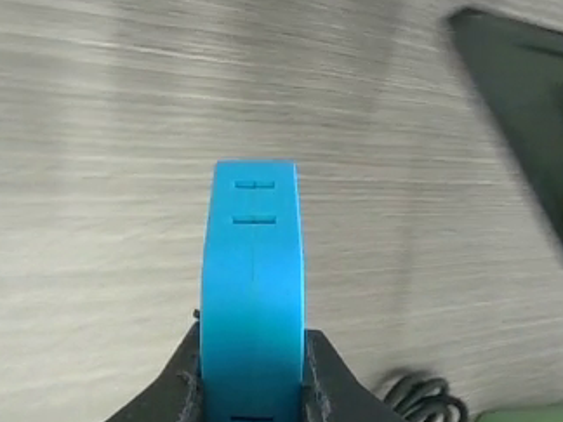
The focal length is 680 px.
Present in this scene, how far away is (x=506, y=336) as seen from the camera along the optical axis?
50.2 cm

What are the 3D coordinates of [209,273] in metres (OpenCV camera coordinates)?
(-0.012, 0.011, 0.114)

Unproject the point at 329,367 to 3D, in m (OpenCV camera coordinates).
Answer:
(0.008, 0.027, 0.114)

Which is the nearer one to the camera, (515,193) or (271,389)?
(271,389)

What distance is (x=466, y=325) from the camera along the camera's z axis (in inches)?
18.47

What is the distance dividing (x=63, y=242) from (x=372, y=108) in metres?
0.181

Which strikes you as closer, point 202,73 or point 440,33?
point 202,73

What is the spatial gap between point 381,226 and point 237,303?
29.3 cm

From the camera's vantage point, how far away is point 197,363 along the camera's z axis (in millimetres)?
117

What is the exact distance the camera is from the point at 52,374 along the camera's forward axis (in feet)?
0.960

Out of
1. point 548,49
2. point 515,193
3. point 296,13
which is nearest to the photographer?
point 548,49

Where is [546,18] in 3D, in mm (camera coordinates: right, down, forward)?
(172, -125, 452)

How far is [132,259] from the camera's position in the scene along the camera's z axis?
1.003 feet

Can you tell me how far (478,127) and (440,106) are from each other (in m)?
0.040

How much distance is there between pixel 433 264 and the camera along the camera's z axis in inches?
17.06

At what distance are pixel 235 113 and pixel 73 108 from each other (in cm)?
7.8

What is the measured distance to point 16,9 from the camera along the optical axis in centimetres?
25.7

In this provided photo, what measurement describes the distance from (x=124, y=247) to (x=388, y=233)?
0.167 m

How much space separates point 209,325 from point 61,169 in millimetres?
188

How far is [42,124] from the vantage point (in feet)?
0.888

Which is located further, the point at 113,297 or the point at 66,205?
the point at 113,297

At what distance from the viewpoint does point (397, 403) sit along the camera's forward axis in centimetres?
42.4

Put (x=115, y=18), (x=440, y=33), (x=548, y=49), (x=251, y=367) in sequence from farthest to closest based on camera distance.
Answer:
1. (x=440, y=33)
2. (x=115, y=18)
3. (x=548, y=49)
4. (x=251, y=367)
